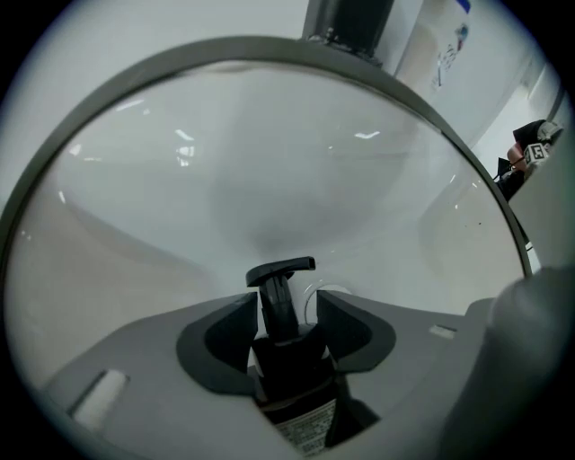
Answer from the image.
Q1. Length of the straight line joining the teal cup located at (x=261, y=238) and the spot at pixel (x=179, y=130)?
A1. no teal cup in view

Q2. How far away from the viewer does the spot at pixel (x=225, y=270) sit?
A2. 11.3 cm

